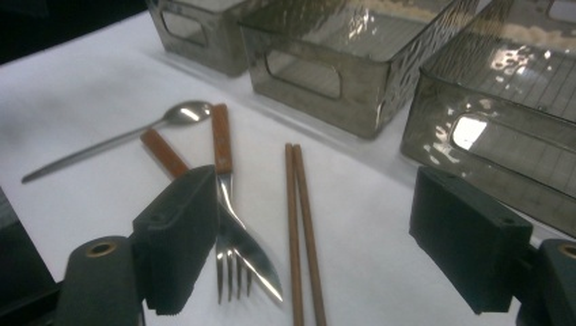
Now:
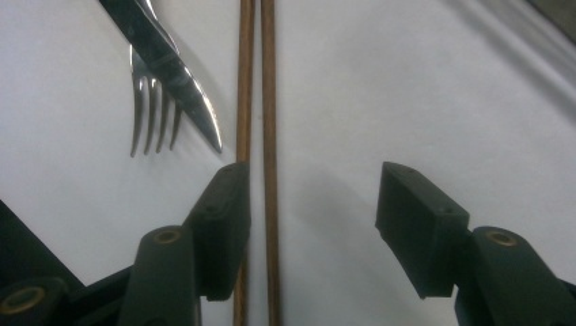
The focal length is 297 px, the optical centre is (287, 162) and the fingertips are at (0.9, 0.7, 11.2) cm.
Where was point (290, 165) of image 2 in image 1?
[334, 308]
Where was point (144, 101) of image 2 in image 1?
[223, 267]
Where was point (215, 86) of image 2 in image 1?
[273, 254]
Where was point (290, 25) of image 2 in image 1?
[320, 212]
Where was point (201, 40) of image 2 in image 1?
[263, 226]
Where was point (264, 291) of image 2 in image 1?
out of view
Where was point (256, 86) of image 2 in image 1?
[301, 251]
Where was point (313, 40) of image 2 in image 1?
[337, 219]
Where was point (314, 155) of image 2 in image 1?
[352, 299]
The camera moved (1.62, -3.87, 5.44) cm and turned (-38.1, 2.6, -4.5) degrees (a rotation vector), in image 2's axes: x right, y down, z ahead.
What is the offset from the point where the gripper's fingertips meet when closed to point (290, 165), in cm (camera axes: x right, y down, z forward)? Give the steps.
Same point in image 1: (334, 308)
Lens distortion: small
Without the rotation = (334, 308) rotated by (38.1, -2.6, 4.5) degrees = (313, 102)
Disparity in y = 102 - 165 = -63 px
Pixels from centre = 102 - 162 = -60 px
Depth = (focal length · move down - pixels from centre · move ahead) / disparity = (297 · (-3.87) - (-60) · 5.44) / (-63) = (-1149.39 - (-326.4)) / (-63) = -822.99 / (-63) = 13.1 cm
Right of the camera = (x - centre x) · depth / focal length = (290 - 287) · 13.1 / 297 = 0.1 cm
Down from the camera = (y - centre y) · depth / focal length = (165 - 162) · 13.1 / 297 = 0.1 cm
Offset = (right, down, depth) - fingertips = (0.1, 0.1, 13.1) - (0.9, 0.7, 11.2) = (-0.8, -0.6, 1.9) cm
Between the fingers? no
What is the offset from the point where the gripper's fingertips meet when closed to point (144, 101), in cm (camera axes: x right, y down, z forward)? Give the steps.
Same point in image 1: (223, 267)
Lens distortion: small
Without the rotation = (223, 267) rotated by (38.1, -2.6, 4.5) degrees = (208, 56)
Disparity in x = 208 - 144 = 64 px
Pixels from centre = 208 - 287 = -79 px
Depth = (focal length · move right - pixels from centre · move ahead) / disparity = (297 · 1.62 - (-79) · 5.44) / 64 = (481.14 - (-429.76)) / 64 = 910.9 / 64 = 14.2 cm
Right of the camera = (x - centre x) · depth / focal length = (144 - 287) · 14.2 / 297 = -6.8 cm
Down from the camera = (y - centre y) · depth / focal length = (101 - 162) · 14.2 / 297 = -2.9 cm
Offset = (right, down, depth) - fingertips = (-6.8, -2.9, 14.2) - (0.9, 0.7, 11.2) = (-7.7, -3.6, 3.0) cm
Between the fingers? no
